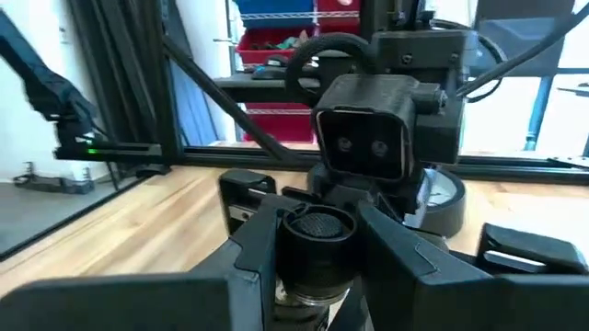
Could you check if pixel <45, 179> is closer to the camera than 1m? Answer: no
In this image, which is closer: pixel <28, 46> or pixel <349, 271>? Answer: pixel <349, 271>
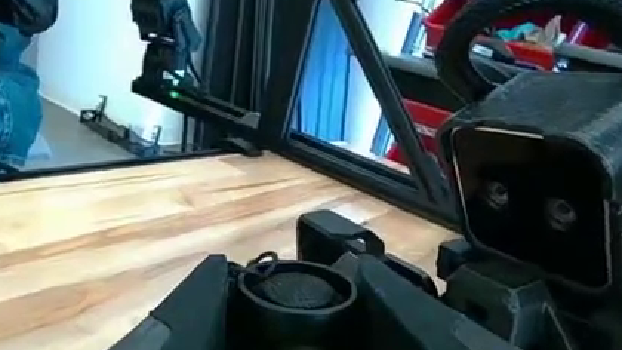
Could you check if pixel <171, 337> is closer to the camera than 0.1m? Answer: yes
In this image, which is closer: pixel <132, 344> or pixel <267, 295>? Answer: pixel <132, 344>
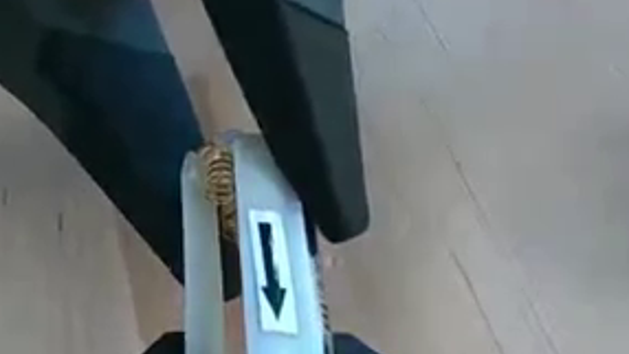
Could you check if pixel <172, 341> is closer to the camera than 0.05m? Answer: no
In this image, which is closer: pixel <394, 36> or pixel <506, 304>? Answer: pixel <506, 304>
